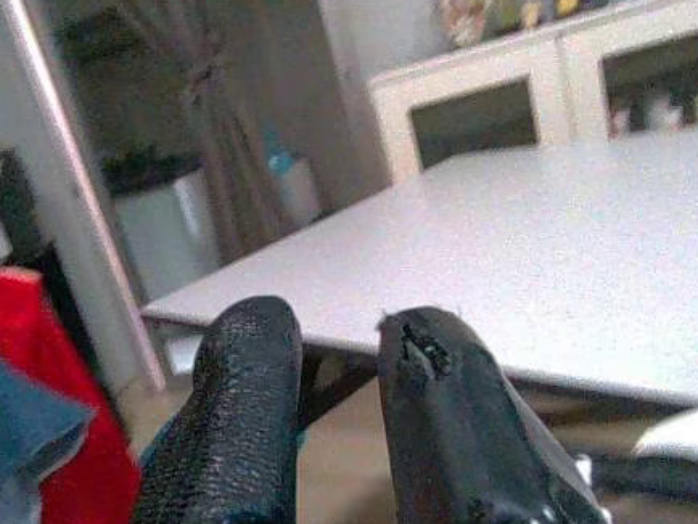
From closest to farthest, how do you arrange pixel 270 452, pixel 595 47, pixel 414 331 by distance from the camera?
1. pixel 270 452
2. pixel 414 331
3. pixel 595 47

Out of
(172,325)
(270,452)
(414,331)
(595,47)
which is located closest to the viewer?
(270,452)

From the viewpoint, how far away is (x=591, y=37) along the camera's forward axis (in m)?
1.313

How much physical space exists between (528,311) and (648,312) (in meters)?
0.086

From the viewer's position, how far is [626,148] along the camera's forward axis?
3.123ft

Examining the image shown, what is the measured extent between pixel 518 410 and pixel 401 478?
16 millimetres

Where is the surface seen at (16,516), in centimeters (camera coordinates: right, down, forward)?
(-42.8, 33.0, 79.1)

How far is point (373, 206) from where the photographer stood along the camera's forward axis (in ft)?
3.246

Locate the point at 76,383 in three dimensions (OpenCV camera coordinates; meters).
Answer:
(-0.359, 0.161, 0.826)

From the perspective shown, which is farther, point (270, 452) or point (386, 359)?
point (386, 359)

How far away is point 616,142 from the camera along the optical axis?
3.294ft

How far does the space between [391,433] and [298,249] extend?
31.57 inches

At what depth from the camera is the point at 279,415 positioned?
0.070 meters

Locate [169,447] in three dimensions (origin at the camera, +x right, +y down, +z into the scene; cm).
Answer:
(-1.9, 2.0, 6.7)

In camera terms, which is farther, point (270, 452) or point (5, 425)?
point (5, 425)

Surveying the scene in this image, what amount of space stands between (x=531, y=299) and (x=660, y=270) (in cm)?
10.2

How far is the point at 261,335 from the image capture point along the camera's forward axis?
0.084m

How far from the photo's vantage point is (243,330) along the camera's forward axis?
8.6cm

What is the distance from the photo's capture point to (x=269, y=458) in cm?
6.3

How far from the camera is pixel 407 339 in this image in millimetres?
84

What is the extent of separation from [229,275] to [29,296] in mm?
264

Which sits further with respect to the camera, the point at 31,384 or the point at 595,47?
the point at 595,47
